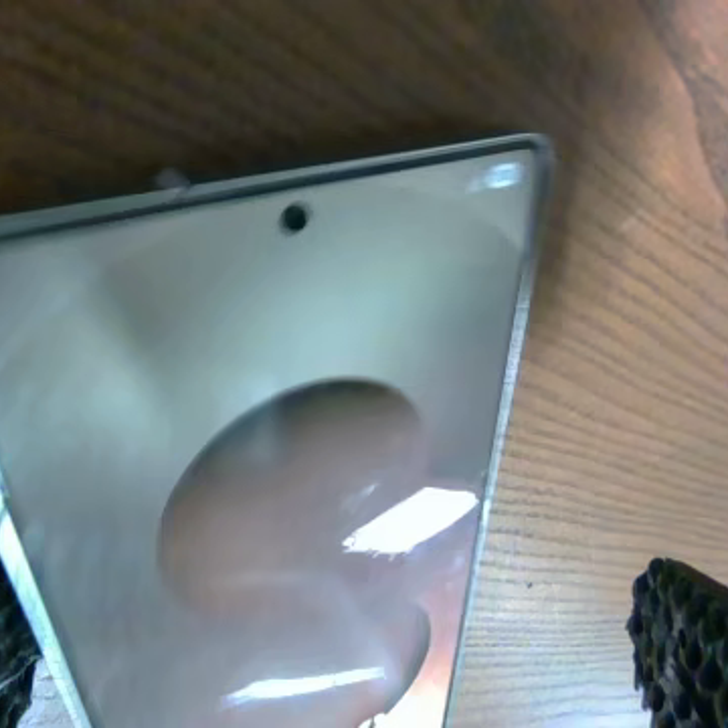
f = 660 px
Looking through the wrist camera, do I go up or down to face the phone at (x=225, y=385) head-on?
up
Compute the lateral displacement of the phone at (x=225, y=385) from the center of the fingertips. Roughly is fine.
14 millimetres left
I'd like the distance from the camera to the phone at (x=225, y=385). Roughly is fine.
84 millimetres
